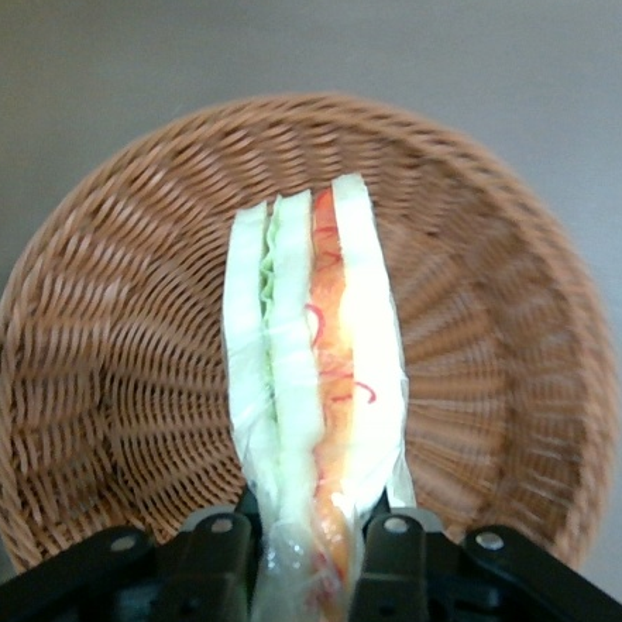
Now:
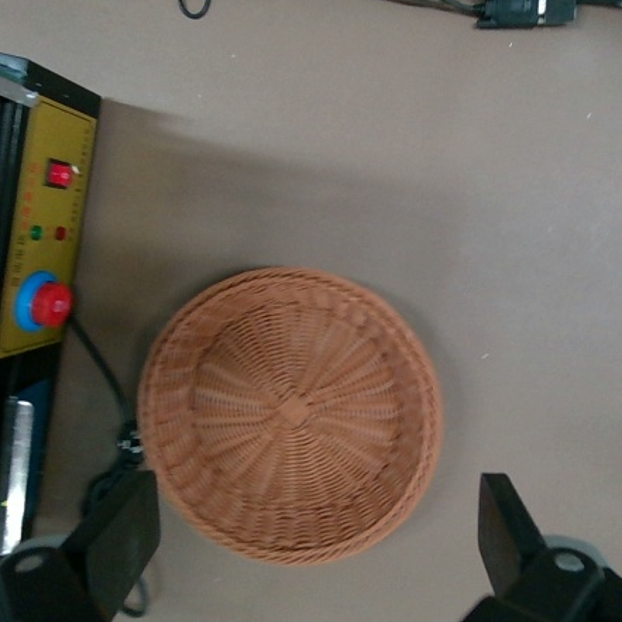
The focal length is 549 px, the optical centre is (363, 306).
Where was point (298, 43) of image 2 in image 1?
out of view
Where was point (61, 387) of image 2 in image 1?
out of view
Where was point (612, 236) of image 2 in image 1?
out of view
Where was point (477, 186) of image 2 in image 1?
out of view
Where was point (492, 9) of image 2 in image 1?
out of view
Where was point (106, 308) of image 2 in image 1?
out of view
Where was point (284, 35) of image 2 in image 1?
out of view
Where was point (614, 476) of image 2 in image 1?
out of view
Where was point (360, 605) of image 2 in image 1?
out of view
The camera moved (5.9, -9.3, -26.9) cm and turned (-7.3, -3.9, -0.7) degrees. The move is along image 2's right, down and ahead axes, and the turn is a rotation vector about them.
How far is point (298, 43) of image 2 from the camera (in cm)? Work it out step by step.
Match in image 1: out of view, so can't triangulate
Depth by eye ≈ 54.2 cm
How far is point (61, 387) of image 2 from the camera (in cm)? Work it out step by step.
Match in image 1: out of view, so can't triangulate
Depth by eye ≈ 59.3 cm
